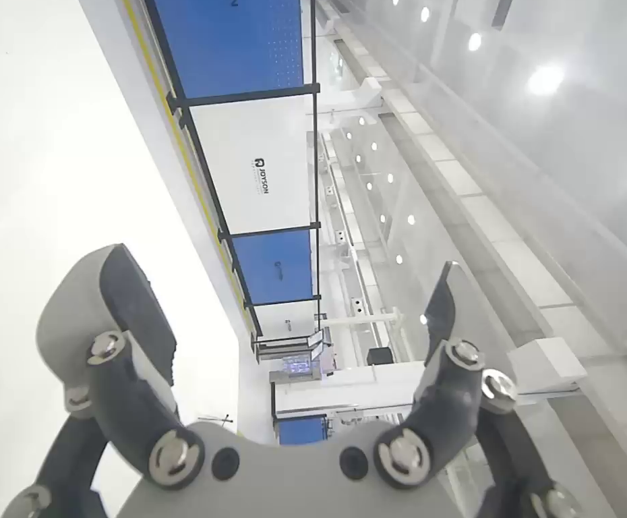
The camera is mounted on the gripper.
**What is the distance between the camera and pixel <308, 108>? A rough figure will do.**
The depth is 212 centimeters.

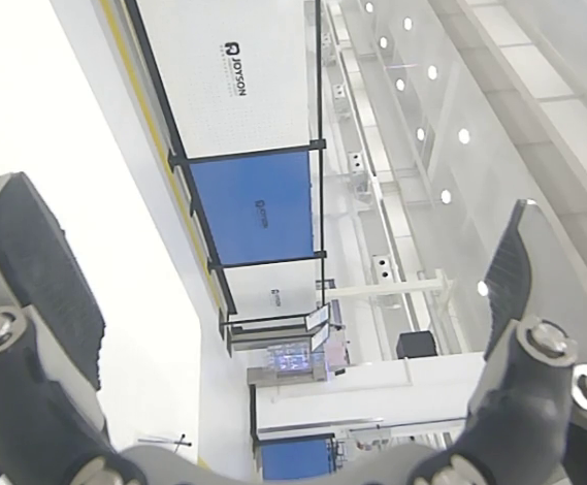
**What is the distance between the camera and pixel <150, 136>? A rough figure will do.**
The depth is 264 centimeters.

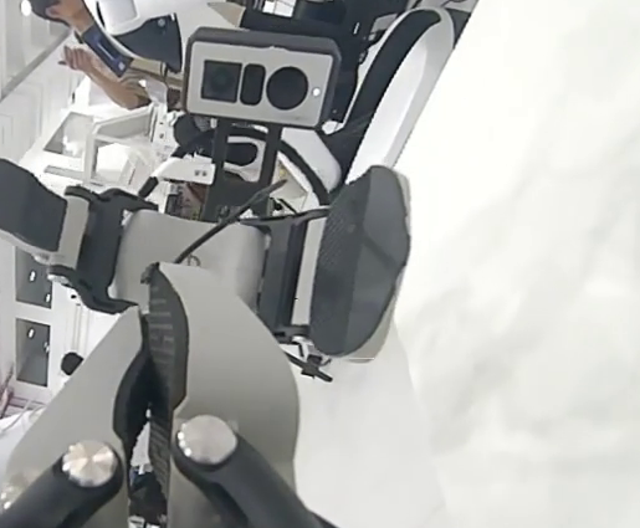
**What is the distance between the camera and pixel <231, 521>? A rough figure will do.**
The depth is 8 centimeters.

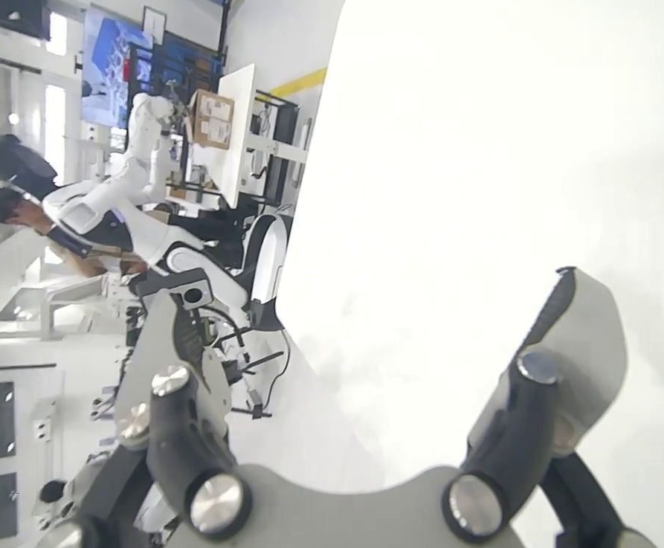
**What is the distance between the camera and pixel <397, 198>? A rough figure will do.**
The depth is 39 centimeters.

